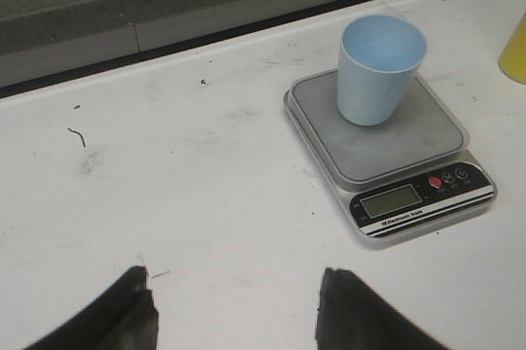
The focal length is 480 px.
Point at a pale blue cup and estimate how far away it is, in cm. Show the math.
Position in the image: (382, 52)
Edge pixels: (339, 52), (407, 86)
Size in the image = sqrt((407 - 339)**2 + (86 - 52)**2) = 76 px
Real size ~ 6.7 cm
Distance from the camera = focal length * real size / size in the image = 480 * 6.7 / 76 = 42.3 cm
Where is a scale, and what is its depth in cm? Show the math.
Position in the image: (403, 177)
Edge pixels: (328, 181), (449, 112)
Size in the image = sqrt((449 - 328)**2 + (181 - 112)**2) = 139 px
Real size ~ 14.6 cm
Distance from the camera = focal length * real size / size in the image = 480 * 14.6 / 139 = 50.4 cm
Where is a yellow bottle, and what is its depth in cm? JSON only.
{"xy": [525, 62], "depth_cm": 54.1}
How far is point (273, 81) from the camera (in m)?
0.567
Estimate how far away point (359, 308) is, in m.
0.098
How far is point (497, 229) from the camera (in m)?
0.451
